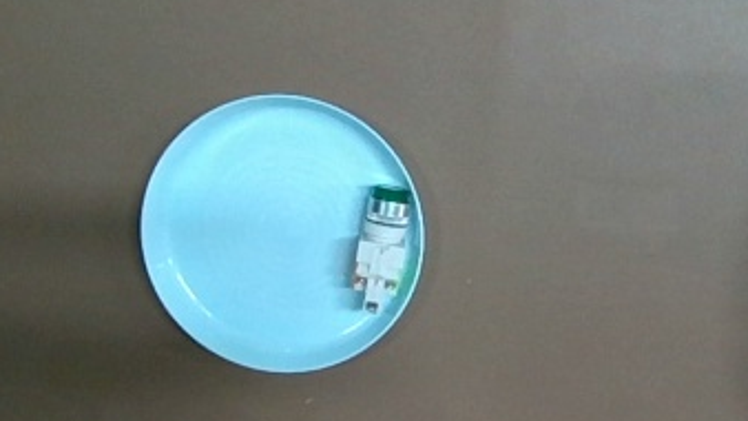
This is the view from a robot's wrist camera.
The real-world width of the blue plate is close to 0.185 metres.
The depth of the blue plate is 0.569 metres.
